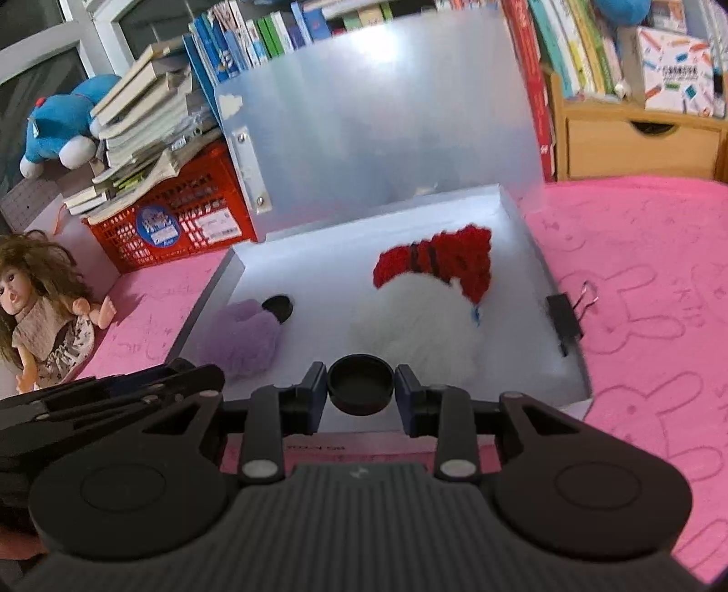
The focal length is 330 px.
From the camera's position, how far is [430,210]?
0.307m

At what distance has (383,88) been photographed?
288 mm

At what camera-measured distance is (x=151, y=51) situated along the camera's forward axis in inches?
9.68

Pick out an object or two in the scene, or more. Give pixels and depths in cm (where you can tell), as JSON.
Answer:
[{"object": "clip", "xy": [563, 316], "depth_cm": 16.7}, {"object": "purple toy", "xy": [246, 339], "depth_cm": 25.0}, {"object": "white toy", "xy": [418, 319], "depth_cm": 19.4}, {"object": "small black cap", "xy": [278, 306]}, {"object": "doll", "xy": [41, 301]}]

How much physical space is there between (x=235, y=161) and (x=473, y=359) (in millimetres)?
310

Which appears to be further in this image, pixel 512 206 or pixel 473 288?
pixel 512 206

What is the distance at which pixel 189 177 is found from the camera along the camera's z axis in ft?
1.242

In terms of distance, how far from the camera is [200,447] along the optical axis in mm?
60

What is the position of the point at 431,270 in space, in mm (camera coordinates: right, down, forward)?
(49, -13, 226)

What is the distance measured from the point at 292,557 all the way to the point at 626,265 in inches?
11.58

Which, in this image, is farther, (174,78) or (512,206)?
(174,78)

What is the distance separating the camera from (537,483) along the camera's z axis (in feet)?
0.155

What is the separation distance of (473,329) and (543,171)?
20.9 centimetres

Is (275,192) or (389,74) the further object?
(275,192)

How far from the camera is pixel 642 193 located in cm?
26.2

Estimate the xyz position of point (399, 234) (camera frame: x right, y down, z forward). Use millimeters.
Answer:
(38, -52, 320)

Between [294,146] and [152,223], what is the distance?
0.960 ft

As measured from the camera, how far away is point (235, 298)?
1.112 feet
